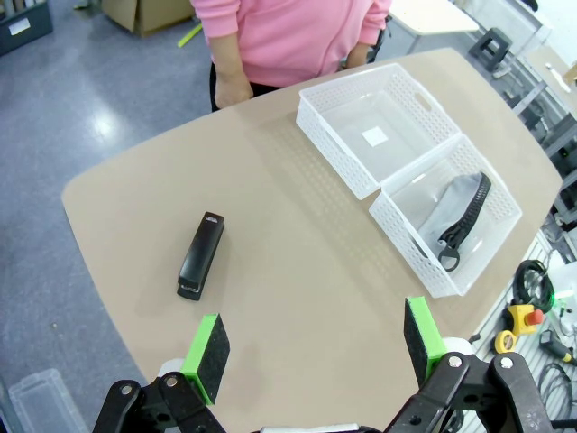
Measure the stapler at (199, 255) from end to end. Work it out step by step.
Real size ≈ 12.2 cm
Endpoints: (185, 298), (214, 213)
Apparent size = √((214 - 185)² + (298 - 213)²) = 90 px
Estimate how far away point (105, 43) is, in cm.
176.9
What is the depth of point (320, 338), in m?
0.446
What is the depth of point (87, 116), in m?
1.509
